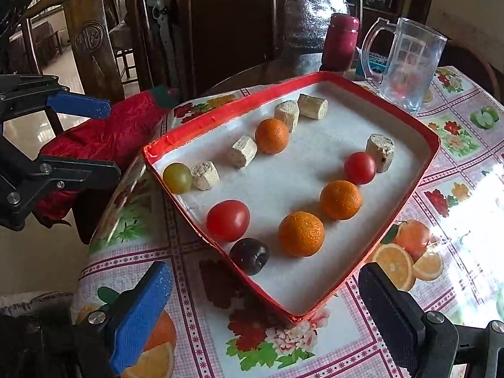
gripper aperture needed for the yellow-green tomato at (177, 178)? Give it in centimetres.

That'd be about 2.4 cm.

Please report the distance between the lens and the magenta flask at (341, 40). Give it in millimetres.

Roughly 463 mm.

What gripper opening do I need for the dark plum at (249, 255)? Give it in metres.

roughly 0.026 m

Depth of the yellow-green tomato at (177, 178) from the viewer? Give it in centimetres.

I'd say 20.5 cm.

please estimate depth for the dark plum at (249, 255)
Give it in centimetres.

16.9 cm.

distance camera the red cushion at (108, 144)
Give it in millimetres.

539 mm from the camera.

